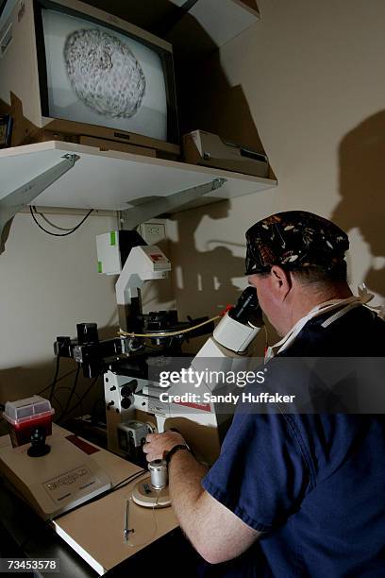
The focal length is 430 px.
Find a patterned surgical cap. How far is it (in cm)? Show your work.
Pixel: (294, 243)
Edges: (247, 246), (348, 239)
Span in the image = √((348 − 247)² + (246 − 239)²) = 101 px
True span ≈ 21.6 cm
Depth = focal length × true span ÷ span in the image = 430 × 21.6 ÷ 101 = 92.0 cm
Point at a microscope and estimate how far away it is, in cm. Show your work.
Pixel: (158, 353)
Edges: (124, 230), (205, 461)
Span in the image = √((205 − 124)² + (461 − 230)²) = 245 px
True span ≈ 67.0 cm
Depth = focal length × true span ÷ span in the image = 430 × 67.0 ÷ 245 = 117.6 cm
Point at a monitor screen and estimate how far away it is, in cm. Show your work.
Pixel: (103, 76)
Edges: (42, 29), (167, 124)
Span in the image = √((167 − 42)² + (124 − 29)²) = 157 px
True span ≈ 39.9 cm
Depth = focal length × true span ÷ span in the image = 430 × 39.9 ÷ 157 = 109.3 cm
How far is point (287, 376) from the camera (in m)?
0.760
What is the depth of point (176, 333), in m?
1.159
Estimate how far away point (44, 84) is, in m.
1.004
